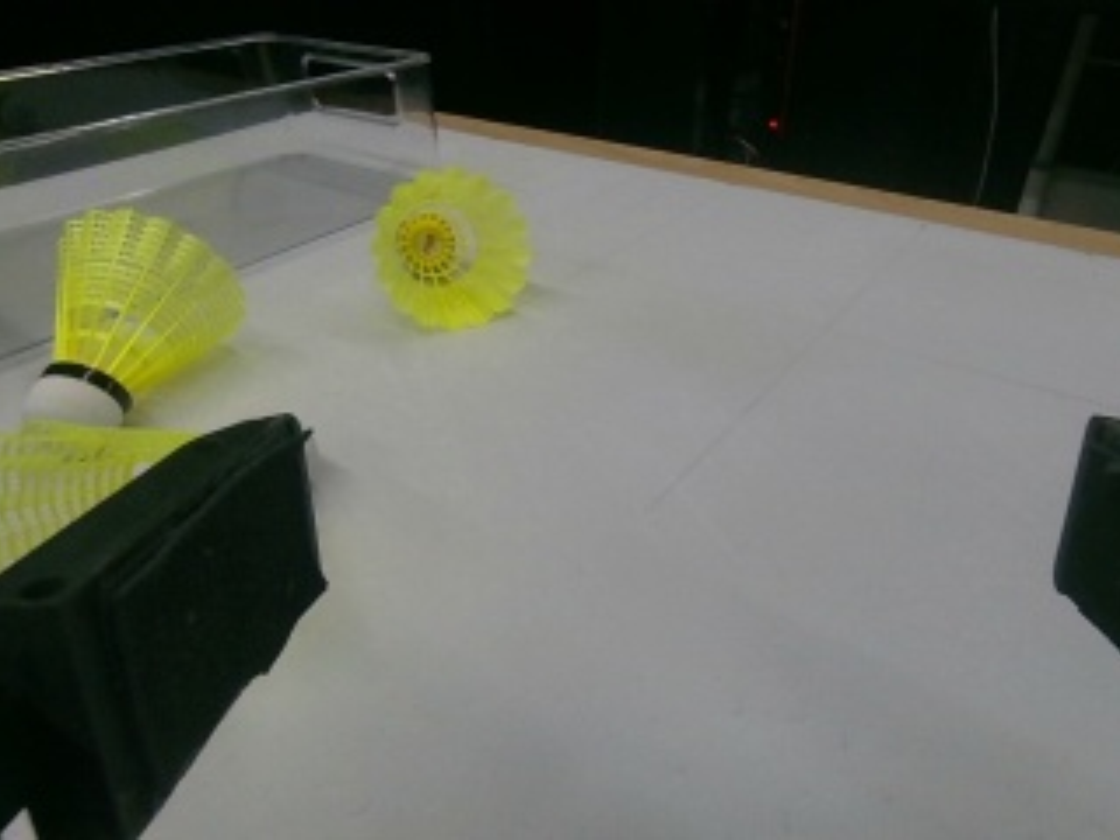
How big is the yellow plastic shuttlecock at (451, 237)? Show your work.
Actual size ≈ 6.3 cm
Edges: (451, 169), (451, 327)
Size in pixels = 327 - 169 = 158 px
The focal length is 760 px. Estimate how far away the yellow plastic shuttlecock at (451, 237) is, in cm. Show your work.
Depth = focal length * actual size / size in pixels = 760 * 6.3 / 158 = 30.3 cm
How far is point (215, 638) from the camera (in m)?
0.067
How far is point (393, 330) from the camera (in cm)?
31.4
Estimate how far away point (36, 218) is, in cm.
28.2
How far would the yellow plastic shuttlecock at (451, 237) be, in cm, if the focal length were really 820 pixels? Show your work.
Depth = focal length * actual size / size in pixels = 820 * 6.3 / 158 = 32.7 cm
